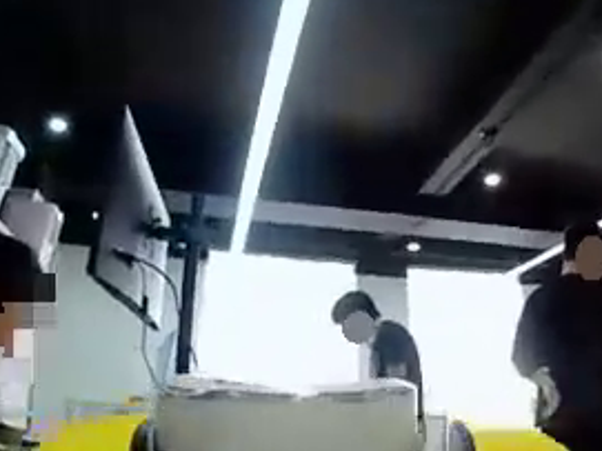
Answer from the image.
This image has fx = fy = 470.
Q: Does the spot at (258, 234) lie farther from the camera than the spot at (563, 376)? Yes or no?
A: Yes.
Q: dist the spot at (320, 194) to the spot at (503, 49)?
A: 7.3 ft.
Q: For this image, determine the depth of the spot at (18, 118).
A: 10.7 ft.
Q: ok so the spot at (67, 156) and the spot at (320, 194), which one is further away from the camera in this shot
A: The spot at (320, 194).
